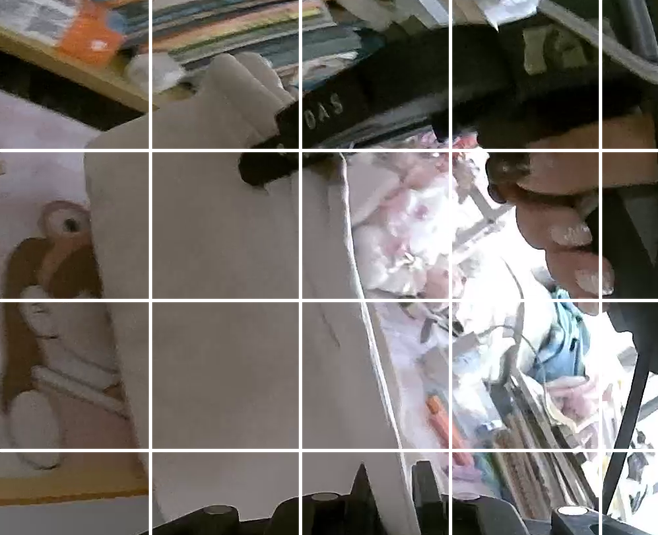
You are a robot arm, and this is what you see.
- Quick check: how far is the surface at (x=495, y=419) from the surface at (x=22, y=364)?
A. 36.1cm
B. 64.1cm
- B.
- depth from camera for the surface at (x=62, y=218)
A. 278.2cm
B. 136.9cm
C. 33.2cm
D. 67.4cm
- C.
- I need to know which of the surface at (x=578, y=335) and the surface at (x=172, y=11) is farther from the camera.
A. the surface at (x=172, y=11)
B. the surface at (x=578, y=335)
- B.
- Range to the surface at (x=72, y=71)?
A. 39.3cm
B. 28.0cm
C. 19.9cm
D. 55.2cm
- A.
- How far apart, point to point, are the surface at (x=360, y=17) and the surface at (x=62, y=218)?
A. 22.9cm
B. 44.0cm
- B.
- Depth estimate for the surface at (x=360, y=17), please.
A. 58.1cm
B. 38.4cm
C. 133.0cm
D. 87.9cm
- A.
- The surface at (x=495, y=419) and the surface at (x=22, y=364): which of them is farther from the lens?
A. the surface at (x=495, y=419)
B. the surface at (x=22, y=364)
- A.
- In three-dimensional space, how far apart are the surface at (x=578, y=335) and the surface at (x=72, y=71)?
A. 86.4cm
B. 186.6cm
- B.
